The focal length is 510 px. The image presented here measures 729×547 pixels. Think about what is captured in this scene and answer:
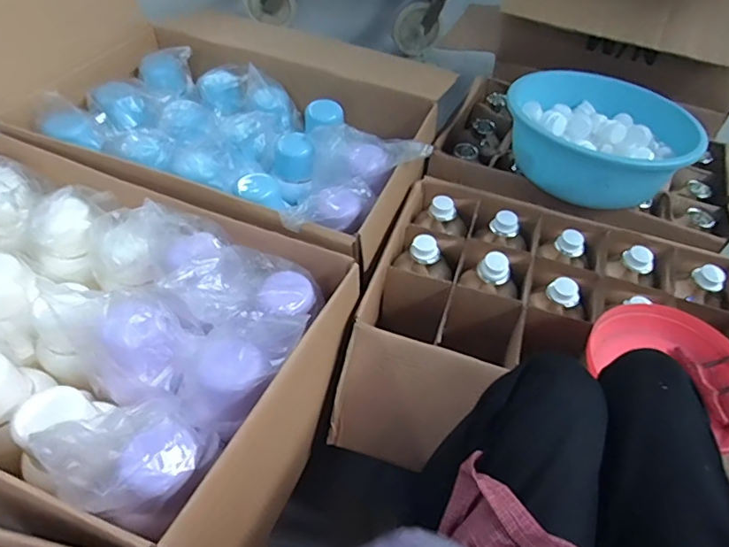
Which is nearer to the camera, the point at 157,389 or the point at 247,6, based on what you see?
the point at 157,389

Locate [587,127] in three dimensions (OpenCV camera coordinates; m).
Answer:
(0.440, -0.289, 0.962)

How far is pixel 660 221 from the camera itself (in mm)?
915

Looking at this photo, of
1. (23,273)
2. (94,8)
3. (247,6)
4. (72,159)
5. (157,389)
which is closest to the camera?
(157,389)

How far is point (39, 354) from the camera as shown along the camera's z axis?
779mm

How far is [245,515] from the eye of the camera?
62.5 centimetres

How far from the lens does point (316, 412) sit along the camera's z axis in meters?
0.720

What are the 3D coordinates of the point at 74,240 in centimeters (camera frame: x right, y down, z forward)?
(-43.9, -5.1, 81.6)

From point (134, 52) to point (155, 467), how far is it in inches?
38.84

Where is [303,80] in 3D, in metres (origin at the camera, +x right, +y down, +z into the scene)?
(-0.134, -0.428, 1.142)

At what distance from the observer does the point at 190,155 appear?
36.29 inches

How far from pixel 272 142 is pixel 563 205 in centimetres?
59.5

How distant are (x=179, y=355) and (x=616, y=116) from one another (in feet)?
3.047

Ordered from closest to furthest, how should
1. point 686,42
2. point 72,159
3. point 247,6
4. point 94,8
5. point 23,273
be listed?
1. point 23,273
2. point 72,159
3. point 686,42
4. point 94,8
5. point 247,6

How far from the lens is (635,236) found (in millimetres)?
896

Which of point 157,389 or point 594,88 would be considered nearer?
point 157,389

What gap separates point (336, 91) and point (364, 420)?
71.9 centimetres

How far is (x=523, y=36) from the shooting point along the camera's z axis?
1.234 m

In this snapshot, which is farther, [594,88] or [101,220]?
[594,88]

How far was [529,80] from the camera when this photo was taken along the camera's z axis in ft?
3.257

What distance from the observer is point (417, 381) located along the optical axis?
0.714m

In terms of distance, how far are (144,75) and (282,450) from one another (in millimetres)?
854

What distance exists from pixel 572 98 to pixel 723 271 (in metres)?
0.460
